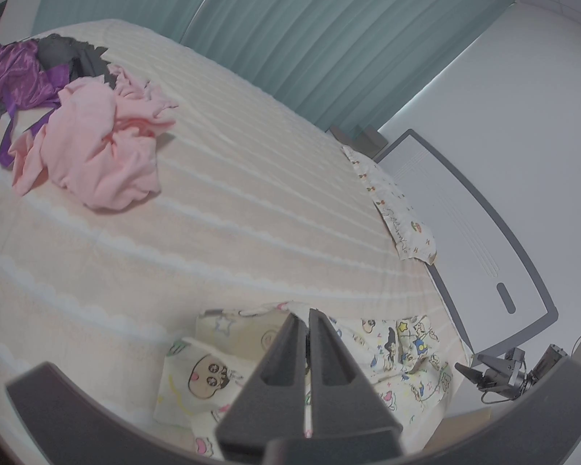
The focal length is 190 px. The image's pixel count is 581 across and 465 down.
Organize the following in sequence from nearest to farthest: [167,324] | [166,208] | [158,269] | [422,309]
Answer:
[167,324] < [158,269] < [166,208] < [422,309]

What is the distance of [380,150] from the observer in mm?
1306

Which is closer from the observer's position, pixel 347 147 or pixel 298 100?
pixel 347 147

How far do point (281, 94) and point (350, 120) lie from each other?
2.052 ft

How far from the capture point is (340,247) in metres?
0.419

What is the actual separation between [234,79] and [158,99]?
60.6 centimetres

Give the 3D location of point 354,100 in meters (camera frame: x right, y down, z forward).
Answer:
(0.497, -1.044, 1.226)

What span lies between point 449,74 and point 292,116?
139.4 centimetres

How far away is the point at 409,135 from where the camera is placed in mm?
1124

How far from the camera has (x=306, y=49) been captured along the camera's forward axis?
2.940 ft

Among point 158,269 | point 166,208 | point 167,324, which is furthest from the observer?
point 166,208

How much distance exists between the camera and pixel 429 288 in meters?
0.669

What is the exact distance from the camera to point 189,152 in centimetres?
29.4

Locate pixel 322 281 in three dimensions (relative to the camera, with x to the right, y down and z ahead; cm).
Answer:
(5.3, 8.4, 31.6)

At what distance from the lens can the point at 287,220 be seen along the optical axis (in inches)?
13.95

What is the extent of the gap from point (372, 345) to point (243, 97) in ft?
2.815

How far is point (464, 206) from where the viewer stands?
74.6 centimetres

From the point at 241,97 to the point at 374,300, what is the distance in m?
0.796

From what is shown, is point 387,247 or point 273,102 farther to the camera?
point 273,102

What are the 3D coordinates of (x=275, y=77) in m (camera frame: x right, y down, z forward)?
(-0.125, -1.057, 1.042)

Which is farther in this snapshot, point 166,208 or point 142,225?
point 166,208

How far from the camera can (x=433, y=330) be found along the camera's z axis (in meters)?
0.477

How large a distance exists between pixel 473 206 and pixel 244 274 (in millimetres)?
1118
